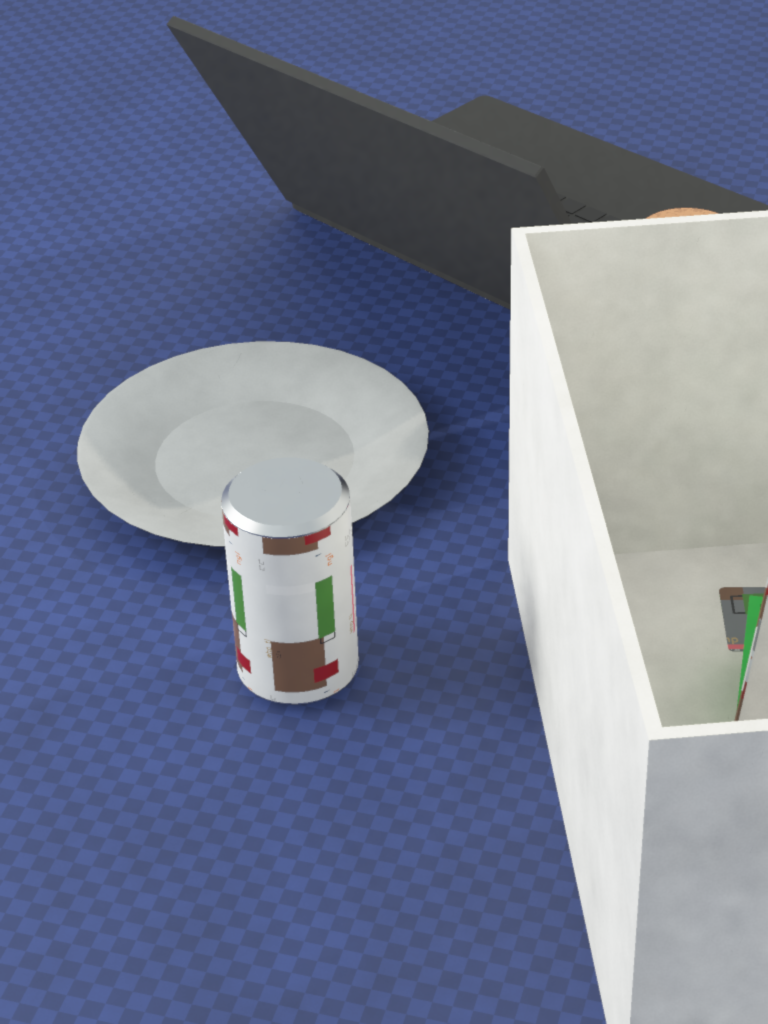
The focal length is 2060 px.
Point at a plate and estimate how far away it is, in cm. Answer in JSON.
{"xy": [243, 420], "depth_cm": 130.9}
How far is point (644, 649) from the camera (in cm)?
112.7
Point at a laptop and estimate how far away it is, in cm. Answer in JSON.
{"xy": [431, 167], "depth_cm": 128.0}
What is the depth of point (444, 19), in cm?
178.7
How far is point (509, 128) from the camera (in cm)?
159.7
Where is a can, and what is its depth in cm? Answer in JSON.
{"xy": [291, 579], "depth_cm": 104.6}
